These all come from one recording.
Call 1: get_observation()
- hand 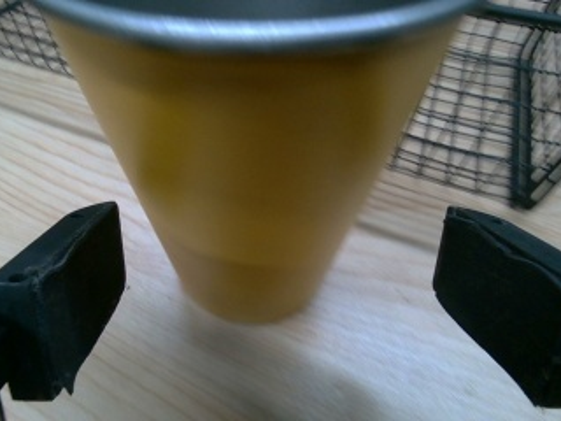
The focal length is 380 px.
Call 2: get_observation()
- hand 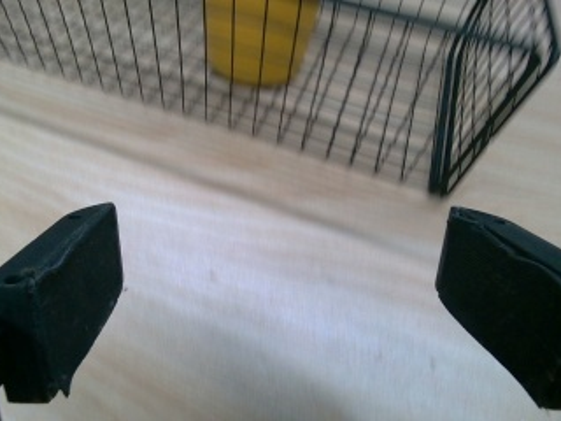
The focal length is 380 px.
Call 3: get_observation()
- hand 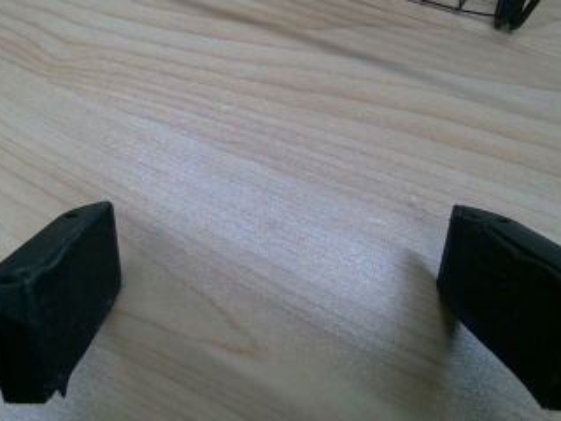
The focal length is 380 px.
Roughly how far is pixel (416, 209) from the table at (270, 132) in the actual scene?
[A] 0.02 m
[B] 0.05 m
B
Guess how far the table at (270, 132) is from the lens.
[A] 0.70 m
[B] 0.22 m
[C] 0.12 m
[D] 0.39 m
C
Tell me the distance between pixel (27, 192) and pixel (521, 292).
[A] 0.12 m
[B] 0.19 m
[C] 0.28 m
A
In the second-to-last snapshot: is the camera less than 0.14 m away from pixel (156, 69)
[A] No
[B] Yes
A
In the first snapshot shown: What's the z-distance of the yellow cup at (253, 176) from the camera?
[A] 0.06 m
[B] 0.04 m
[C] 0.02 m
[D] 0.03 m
A
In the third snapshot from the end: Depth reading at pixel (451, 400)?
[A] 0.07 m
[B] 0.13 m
B
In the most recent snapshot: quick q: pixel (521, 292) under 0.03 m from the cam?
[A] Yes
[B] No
B
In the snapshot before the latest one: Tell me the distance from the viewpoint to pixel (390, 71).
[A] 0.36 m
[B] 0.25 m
B
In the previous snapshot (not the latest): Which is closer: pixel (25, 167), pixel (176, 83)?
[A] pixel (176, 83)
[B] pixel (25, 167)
B
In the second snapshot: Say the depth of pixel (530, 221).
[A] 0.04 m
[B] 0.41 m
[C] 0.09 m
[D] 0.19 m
D
